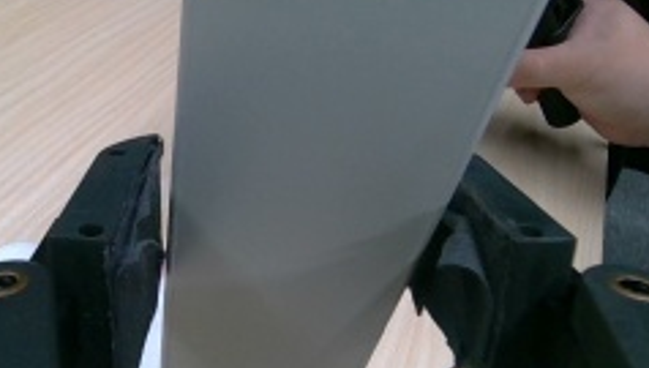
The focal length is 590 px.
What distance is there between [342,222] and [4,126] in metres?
0.318

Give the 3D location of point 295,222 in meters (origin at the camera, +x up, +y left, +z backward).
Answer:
(-0.006, 0.005, -0.091)

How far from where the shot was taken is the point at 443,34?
72 millimetres

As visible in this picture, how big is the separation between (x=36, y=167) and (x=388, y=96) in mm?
295

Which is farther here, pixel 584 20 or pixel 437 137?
pixel 584 20

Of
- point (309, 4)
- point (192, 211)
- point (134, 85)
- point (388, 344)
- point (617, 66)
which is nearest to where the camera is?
point (309, 4)

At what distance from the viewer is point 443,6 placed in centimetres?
7.0

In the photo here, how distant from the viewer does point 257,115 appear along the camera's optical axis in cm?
8.0

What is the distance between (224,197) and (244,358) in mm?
45

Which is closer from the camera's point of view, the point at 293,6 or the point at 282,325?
the point at 293,6

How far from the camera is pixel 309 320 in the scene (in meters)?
0.107

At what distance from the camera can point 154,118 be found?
0.370 metres

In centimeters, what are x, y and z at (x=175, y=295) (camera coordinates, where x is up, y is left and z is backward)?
(-2.0, 2.7, -10.5)

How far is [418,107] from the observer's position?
7.8 cm

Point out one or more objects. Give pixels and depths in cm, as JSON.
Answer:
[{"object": "flat upright post", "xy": [339, 102], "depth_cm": 7.8}]

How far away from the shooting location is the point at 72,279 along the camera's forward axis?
71 mm

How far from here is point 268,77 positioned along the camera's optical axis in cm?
7.6

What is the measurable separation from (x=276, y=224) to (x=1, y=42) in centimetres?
39.9
